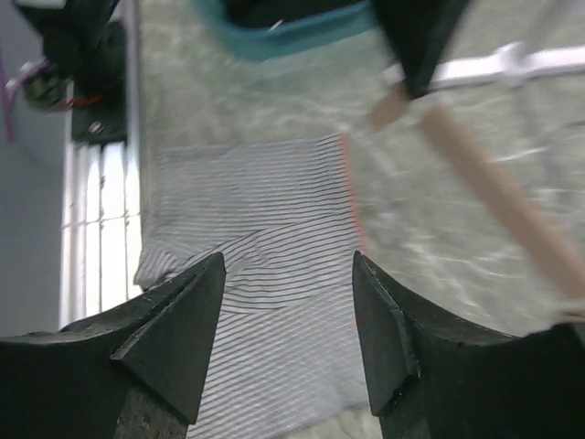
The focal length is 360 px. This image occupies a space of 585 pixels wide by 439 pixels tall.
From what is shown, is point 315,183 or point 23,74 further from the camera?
point 23,74

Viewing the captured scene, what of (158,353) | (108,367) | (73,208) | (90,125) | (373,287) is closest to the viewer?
(108,367)

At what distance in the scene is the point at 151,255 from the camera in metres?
0.40

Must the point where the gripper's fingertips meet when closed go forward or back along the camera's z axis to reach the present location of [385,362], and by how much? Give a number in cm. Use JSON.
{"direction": "back", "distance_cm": 5.9}

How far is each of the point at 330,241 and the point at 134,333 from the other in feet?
1.19

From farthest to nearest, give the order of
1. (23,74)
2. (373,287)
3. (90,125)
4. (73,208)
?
1. (23,74)
2. (90,125)
3. (73,208)
4. (373,287)

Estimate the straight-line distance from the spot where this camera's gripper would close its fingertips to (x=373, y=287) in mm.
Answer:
52

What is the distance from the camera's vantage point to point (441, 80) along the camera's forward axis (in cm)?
50.2

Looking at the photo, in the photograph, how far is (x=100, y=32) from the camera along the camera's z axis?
394 mm

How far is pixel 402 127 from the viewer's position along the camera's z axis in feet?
1.61

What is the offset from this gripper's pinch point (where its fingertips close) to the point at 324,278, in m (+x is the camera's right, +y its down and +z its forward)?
(0.035, 0.051, 0.263)

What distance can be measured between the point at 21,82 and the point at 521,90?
2.295 ft

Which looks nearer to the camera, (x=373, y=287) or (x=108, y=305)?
(x=373, y=287)

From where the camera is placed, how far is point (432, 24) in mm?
244

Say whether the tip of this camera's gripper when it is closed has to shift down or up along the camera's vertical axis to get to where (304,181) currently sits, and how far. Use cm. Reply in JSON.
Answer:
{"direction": "up", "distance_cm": 6.5}

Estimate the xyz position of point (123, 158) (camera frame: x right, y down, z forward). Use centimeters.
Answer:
(-22.4, -7.5, 45.6)

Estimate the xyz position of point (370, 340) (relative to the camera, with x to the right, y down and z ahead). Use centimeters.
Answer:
(2.2, 3.8, 11.0)

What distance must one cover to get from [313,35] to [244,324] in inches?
15.35

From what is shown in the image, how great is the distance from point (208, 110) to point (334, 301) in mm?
300

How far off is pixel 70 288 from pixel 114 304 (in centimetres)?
5.3

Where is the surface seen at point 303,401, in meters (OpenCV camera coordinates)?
(0.005, 0.190, 0.370)

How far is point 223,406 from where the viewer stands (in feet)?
1.20

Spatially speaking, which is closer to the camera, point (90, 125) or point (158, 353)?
point (158, 353)

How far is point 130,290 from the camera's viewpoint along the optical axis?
402mm

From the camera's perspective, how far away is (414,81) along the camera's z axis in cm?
27.4

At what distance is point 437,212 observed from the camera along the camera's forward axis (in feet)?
1.48

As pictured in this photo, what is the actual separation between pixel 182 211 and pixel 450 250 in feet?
1.08
